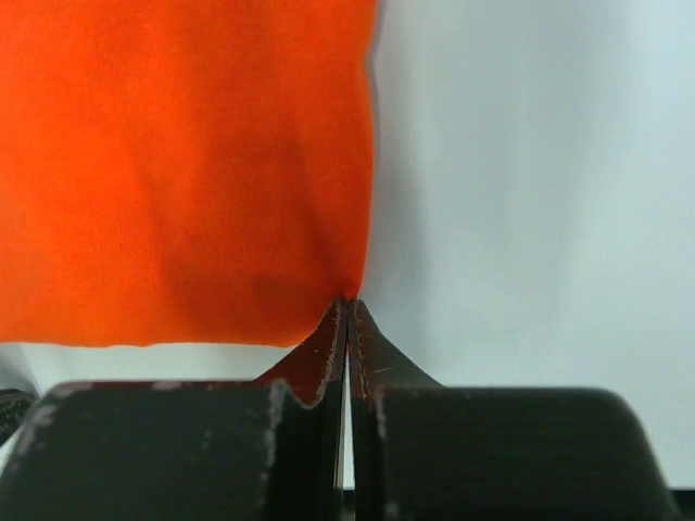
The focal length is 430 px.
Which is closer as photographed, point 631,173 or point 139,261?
point 631,173

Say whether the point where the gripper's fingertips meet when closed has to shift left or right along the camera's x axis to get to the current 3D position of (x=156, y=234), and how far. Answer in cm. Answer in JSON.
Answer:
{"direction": "left", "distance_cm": 6.5}

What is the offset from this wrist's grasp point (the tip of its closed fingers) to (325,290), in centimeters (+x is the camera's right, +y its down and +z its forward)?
(-0.7, -0.7, 0.1)

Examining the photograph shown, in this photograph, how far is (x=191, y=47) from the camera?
0.412ft

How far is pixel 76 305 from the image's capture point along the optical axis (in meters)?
0.16

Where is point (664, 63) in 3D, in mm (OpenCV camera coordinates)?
(89, -56, 117)

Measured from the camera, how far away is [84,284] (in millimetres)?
156

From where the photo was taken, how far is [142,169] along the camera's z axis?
0.459 feet

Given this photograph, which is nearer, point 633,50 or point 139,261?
point 633,50

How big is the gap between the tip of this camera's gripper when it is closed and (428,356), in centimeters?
3.6

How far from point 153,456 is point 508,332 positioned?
136 mm

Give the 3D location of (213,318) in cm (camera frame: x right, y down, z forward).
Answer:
(-5.0, 2.1, 15.6)

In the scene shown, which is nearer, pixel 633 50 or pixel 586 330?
pixel 633 50

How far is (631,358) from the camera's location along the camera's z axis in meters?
0.14

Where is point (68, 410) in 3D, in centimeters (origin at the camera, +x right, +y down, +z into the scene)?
(-2.2, 1.2, 3.3)

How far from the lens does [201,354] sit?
177mm

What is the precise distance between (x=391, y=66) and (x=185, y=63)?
0.207 feet

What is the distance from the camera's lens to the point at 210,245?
5.74 inches

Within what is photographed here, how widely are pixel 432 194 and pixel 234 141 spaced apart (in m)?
0.07

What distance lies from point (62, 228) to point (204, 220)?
0.05 metres

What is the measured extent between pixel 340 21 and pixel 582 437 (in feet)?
0.41

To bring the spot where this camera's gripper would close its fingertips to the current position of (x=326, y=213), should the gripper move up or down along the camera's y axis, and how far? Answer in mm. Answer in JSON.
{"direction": "up", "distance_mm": 33}

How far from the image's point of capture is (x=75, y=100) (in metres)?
0.14

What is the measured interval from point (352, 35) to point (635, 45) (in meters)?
0.08

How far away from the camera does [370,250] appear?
0.487 feet
